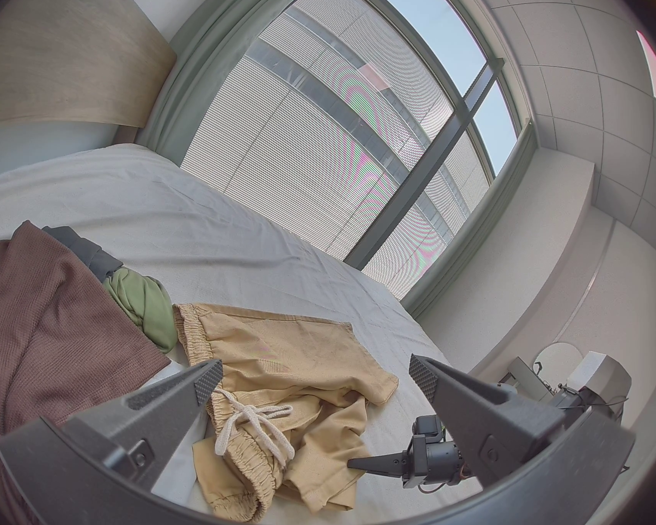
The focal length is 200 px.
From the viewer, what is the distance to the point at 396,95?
109.9 centimetres

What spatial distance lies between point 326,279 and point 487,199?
1.870m

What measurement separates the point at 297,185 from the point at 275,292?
0.879 m

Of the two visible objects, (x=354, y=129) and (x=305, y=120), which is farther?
(x=354, y=129)

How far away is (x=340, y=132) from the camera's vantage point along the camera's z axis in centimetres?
110.7

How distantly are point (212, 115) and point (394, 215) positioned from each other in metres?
1.343

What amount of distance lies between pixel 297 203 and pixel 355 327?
2.885 feet

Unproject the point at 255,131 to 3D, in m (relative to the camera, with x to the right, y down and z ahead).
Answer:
(-0.384, -0.718, 0.924)

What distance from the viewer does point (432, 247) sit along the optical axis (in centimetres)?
180.0

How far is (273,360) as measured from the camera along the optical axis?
24.4 cm

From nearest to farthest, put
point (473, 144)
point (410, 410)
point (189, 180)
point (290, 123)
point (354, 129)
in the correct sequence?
point (410, 410) → point (189, 180) → point (290, 123) → point (354, 129) → point (473, 144)

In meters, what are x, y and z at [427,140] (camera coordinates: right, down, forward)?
(0.817, -0.973, 1.364)

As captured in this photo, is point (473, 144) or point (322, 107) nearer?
point (322, 107)

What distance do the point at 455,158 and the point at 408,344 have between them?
5.262 ft

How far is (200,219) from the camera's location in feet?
1.717

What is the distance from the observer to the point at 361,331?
637 mm

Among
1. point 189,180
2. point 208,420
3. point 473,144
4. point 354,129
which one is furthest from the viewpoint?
point 473,144

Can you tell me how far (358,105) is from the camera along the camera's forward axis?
3.475 ft

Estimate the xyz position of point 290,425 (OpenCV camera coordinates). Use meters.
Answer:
(-0.037, 0.179, 0.178)

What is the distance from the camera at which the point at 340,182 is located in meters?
1.271

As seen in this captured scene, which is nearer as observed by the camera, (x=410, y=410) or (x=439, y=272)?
(x=410, y=410)

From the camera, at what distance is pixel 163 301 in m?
0.208

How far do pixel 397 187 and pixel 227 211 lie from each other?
1257 millimetres
